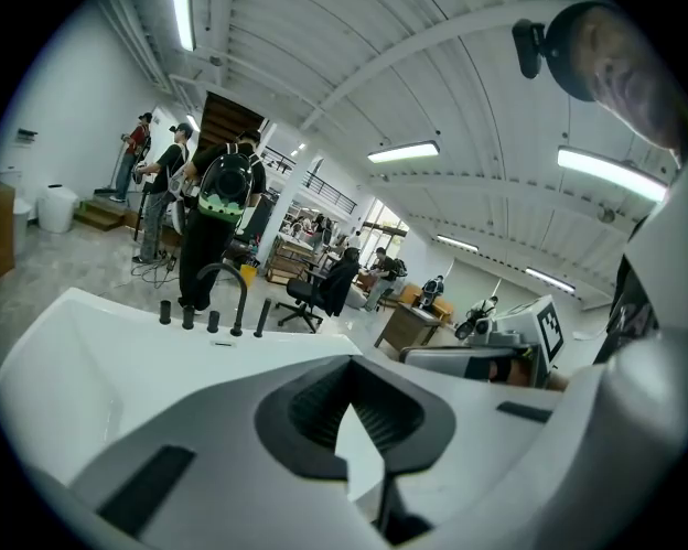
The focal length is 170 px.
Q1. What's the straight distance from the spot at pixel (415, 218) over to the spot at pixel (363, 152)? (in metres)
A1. about 2.137 metres

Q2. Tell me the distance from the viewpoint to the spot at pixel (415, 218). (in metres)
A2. about 3.833 metres

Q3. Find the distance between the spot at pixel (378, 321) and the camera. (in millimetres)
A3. about 3133 millimetres

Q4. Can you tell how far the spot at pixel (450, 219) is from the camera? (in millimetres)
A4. about 3109 millimetres

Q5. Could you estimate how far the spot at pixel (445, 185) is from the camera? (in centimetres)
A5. about 191.8 centimetres

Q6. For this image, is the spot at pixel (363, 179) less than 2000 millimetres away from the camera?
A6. no

